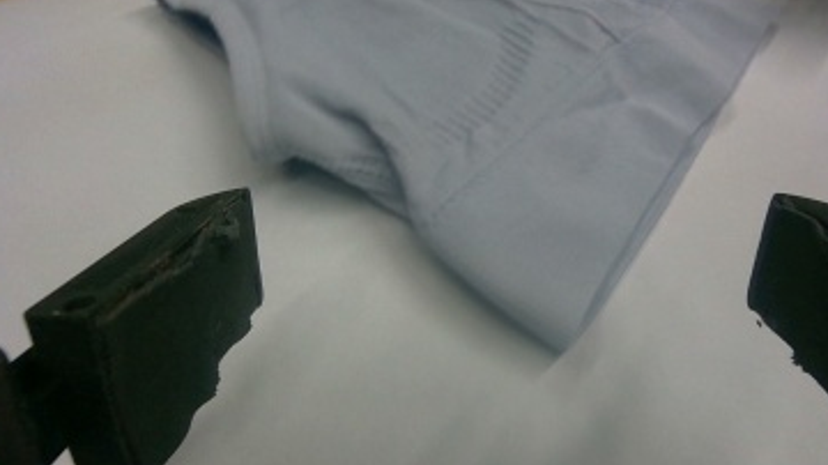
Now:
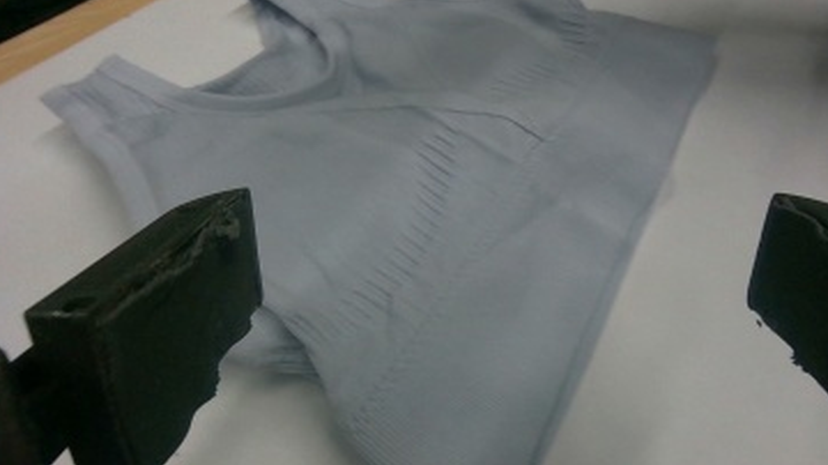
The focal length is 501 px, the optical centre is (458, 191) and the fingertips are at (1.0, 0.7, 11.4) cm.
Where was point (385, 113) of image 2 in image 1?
[470, 0]
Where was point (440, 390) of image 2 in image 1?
[514, 213]
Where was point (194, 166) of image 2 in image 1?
[289, 14]
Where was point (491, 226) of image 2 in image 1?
[566, 97]
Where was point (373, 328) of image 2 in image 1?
[454, 150]
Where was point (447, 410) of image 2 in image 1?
[519, 233]
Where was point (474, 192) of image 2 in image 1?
[552, 68]
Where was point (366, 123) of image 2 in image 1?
[452, 4]
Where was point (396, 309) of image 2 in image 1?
[476, 140]
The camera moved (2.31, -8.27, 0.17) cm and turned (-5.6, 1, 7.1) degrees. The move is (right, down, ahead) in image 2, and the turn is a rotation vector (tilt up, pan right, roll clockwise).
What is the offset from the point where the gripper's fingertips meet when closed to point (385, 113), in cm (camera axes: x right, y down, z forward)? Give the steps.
Same point in image 1: (470, 0)
Lens distortion: small
Without the rotation = (470, 0) rotated by (5.6, -1, -7.1) degrees = (434, -58)
Parallax in y = -58 - 113 = -171 px
Pixels from centre = -58 - 191 = -249 px
Depth = (focal length · move down - pixels from centre · move ahead) / parallax = (501 · (-8.27) - (-249) · 0.17) / (-171) = (-4143.27 - (-42.33)) / (-171) = -4100.94 / (-171) = 24.0 cm
Right of the camera = (x - centre x) · depth / focal length = (385 - 458) · 24.0 / 501 = -3.5 cm
Down from the camera = (y - centre y) · depth / focal length = (113 - 191) · 24.0 / 501 = -3.7 cm
From the fingertips = (right, down, depth) - fingertips = (-3.5, -3.7, 24.0) - (1.0, 0.7, 11.4) = (-4.5, -4.4, 12.6) cm
Between the fingers? no
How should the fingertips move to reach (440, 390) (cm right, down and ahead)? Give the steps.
Same point in image 1: (514, 213)
Lens distortion: small
Without the rotation = (514, 213) rotated by (5.6, -1, -7.1) degrees = (504, 158)
Parallax in y = 158 - 390 = -232 px
Pixels from centre = 158 - 191 = -33 px
Depth = (focal length · move down - pixels from centre · move ahead) / parallax = (501 · (-8.27) - (-33) · 0.17) / (-232) = (-4143.27 - (-5.61)) / (-232) = -4137.66 / (-232) = 17.8 cm
Right of the camera = (x - centre x) · depth / focal length = (440 - 458) · 17.8 / 501 = -0.6 cm
Down from the camera = (y - centre y) · depth / focal length = (390 - 191) · 17.8 / 501 = 7.1 cm
From the fingertips = (right, down, depth) - fingertips = (-0.6, 7.1, 17.8) - (1.0, 0.7, 11.4) = (-1.6, 6.4, 6.4) cm
Between the fingers? no
